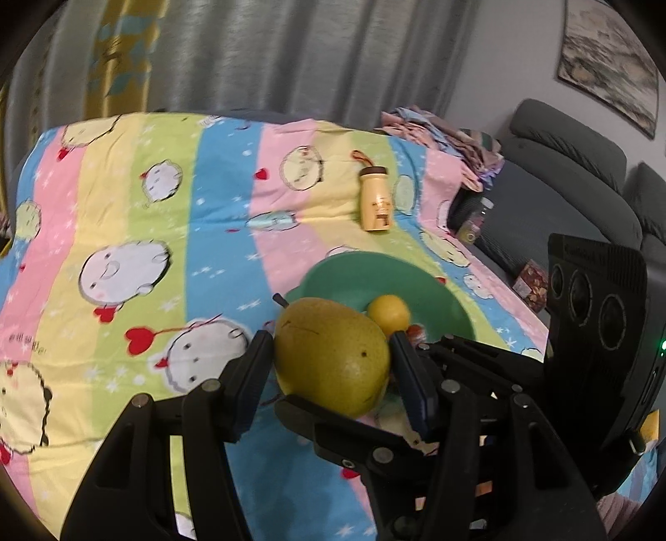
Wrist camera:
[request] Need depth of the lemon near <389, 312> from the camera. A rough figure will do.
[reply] 303 mm
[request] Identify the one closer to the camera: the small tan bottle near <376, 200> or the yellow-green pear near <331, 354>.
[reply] the yellow-green pear
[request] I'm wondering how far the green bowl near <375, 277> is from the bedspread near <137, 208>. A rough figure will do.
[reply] 430 mm
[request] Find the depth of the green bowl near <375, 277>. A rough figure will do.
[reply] 343 mm
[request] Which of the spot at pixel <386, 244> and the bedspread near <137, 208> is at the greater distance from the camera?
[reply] the spot at pixel <386, 244>
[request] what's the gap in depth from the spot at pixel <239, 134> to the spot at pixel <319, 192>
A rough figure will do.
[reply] 90 mm
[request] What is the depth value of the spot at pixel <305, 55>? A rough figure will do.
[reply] 682 mm
